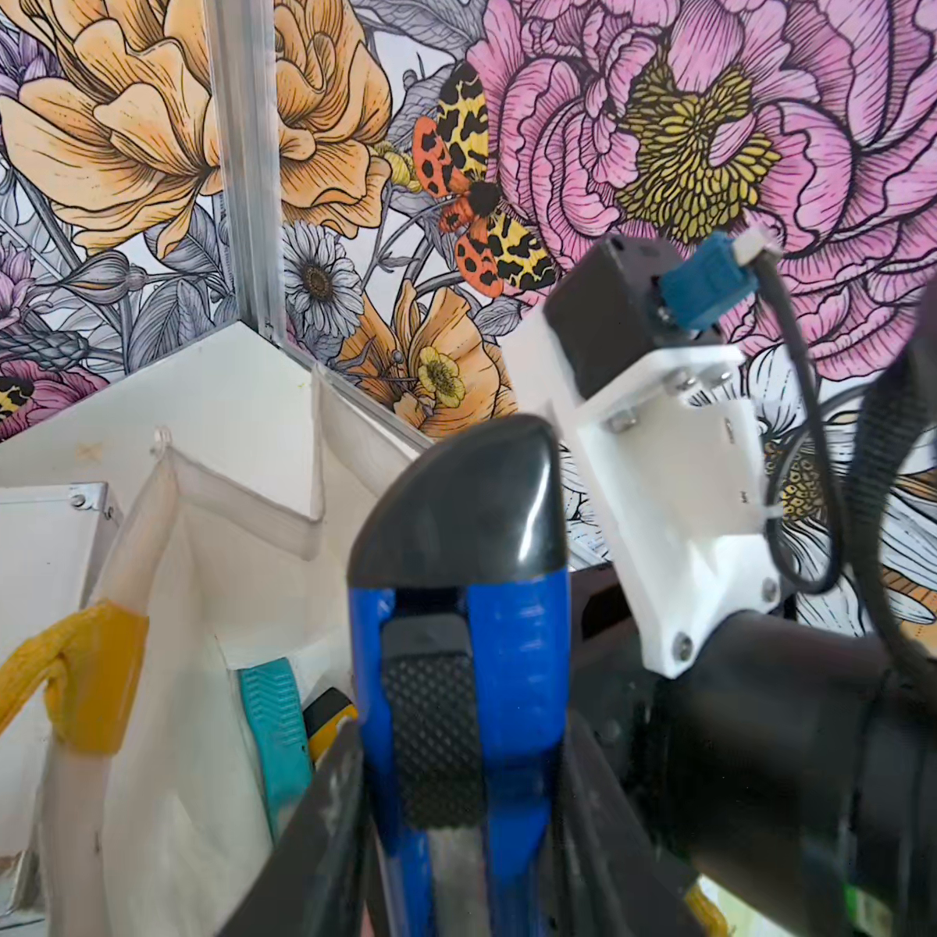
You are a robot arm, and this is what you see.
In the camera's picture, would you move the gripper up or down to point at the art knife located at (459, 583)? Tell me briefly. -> Needs to go up.
